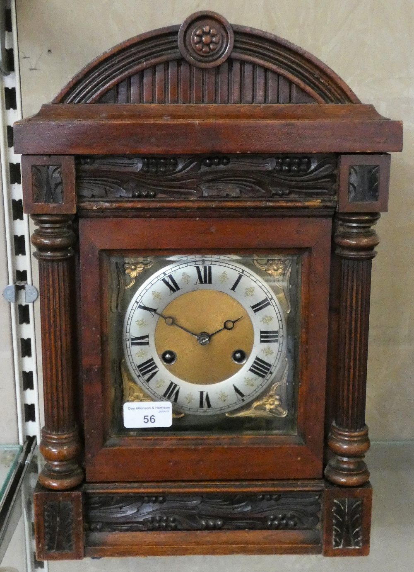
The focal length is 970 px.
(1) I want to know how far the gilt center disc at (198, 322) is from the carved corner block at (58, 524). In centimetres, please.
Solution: 19.7 cm
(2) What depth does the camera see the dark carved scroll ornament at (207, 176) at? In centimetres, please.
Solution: 74.6 cm
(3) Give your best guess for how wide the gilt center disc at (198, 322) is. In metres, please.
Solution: 0.077 m
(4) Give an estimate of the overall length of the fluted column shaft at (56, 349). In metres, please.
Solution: 0.216 m
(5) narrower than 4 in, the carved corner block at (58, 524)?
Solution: Yes
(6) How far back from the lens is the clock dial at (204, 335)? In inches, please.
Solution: 30.6 in
